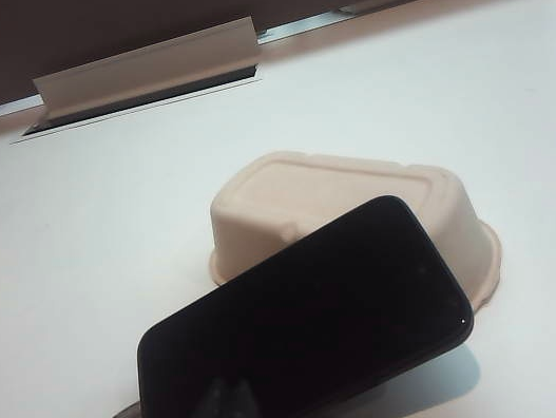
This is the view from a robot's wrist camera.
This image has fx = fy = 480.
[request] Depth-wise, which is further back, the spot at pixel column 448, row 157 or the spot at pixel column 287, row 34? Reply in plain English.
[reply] The spot at pixel column 287, row 34 is the farther one.
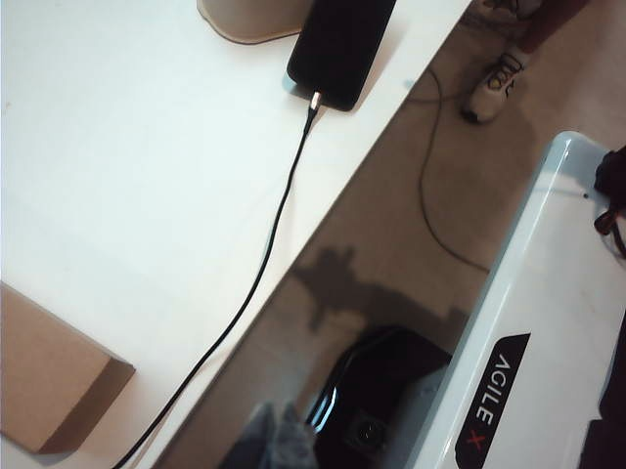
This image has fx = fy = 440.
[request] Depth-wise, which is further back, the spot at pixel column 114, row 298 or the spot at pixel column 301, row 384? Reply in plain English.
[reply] The spot at pixel column 301, row 384 is the farther one.
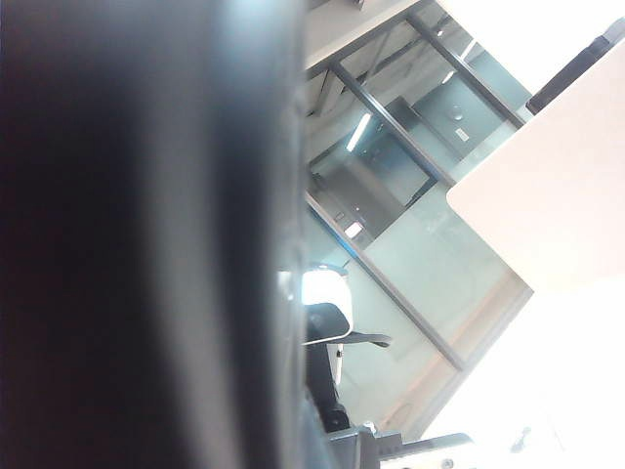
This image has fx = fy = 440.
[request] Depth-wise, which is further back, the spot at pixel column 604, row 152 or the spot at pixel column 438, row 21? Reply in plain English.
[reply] The spot at pixel column 438, row 21 is the farther one.
